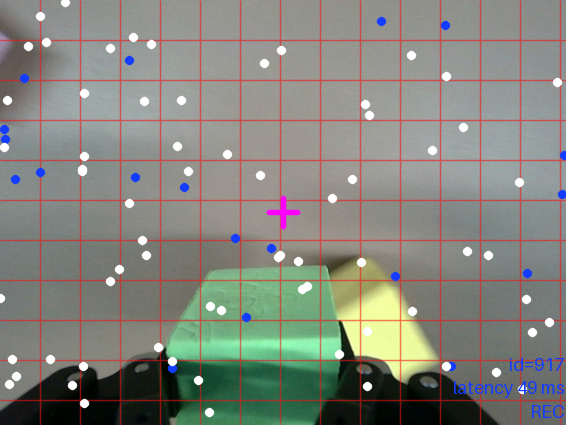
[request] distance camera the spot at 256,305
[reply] Roughly 132 millimeters.
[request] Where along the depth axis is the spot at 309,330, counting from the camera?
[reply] Roughly 115 millimeters.
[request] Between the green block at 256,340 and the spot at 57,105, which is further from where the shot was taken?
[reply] The spot at 57,105.
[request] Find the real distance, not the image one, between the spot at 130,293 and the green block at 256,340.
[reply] Roughly 183 millimeters.
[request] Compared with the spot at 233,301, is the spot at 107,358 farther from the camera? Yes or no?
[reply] Yes.
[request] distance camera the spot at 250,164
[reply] Roughly 242 millimeters.
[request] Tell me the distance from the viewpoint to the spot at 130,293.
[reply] Roughly 259 millimeters.
